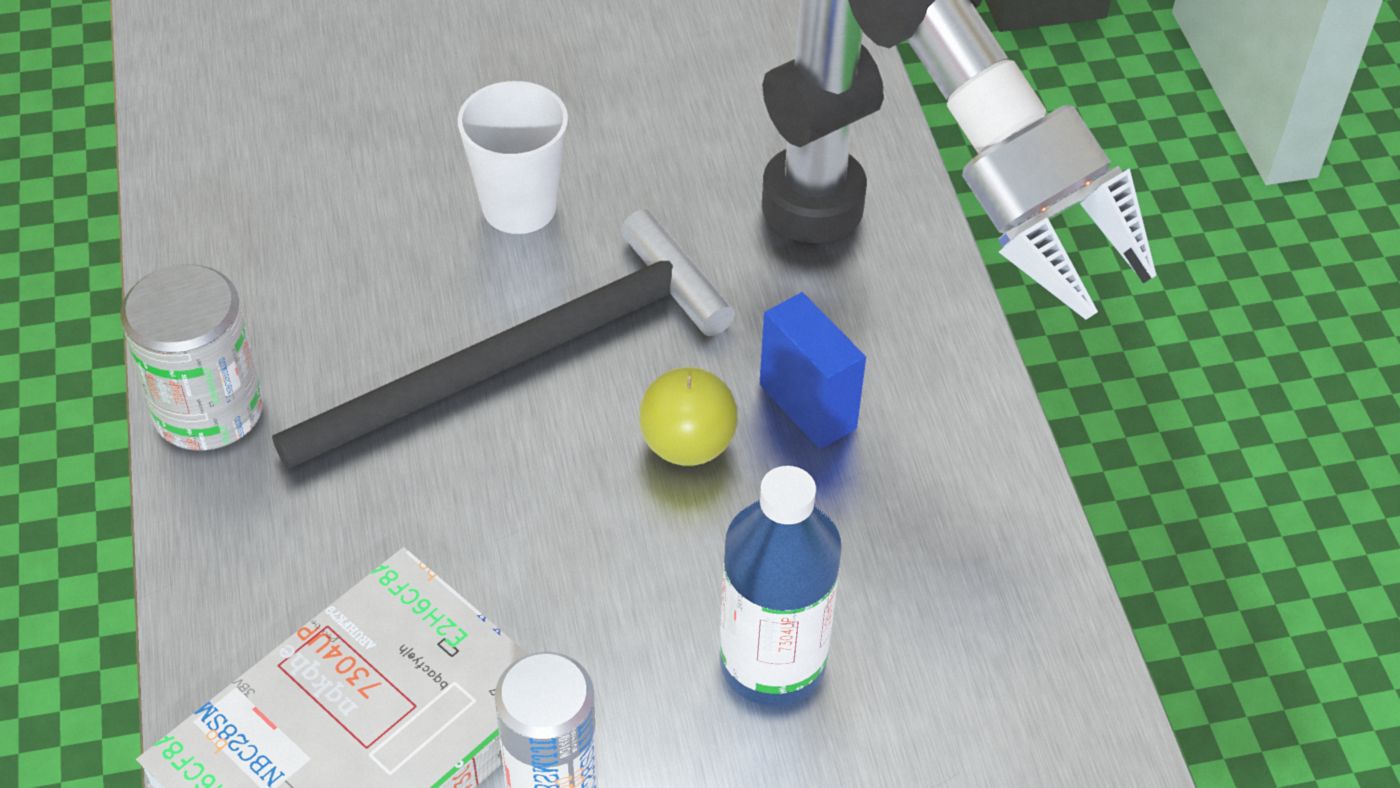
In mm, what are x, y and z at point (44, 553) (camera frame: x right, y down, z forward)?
(-715, 174, 2166)

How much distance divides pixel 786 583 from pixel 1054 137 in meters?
0.314

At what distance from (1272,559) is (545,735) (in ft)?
4.416

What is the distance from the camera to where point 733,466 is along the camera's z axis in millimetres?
1324

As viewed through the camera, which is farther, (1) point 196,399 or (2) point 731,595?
(1) point 196,399

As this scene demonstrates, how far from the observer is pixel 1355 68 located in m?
2.413

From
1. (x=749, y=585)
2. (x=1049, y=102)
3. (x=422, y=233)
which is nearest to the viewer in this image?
(x=749, y=585)

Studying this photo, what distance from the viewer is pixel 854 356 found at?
1.285 m

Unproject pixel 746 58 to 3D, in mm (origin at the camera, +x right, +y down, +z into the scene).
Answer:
(37, -266, 1577)

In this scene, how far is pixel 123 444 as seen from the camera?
2.261m

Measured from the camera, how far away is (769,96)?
138.4 cm

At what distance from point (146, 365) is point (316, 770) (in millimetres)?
293

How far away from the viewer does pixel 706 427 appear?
1.282 m

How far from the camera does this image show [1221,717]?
206.5 cm

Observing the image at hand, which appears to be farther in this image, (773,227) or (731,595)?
(773,227)

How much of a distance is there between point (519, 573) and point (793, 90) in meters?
0.377

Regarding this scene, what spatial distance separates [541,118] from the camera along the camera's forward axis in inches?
56.56

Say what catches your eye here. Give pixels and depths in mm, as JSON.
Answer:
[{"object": "bottle", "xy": [779, 592], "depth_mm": 1113}, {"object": "cup", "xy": [515, 129], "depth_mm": 1450}]
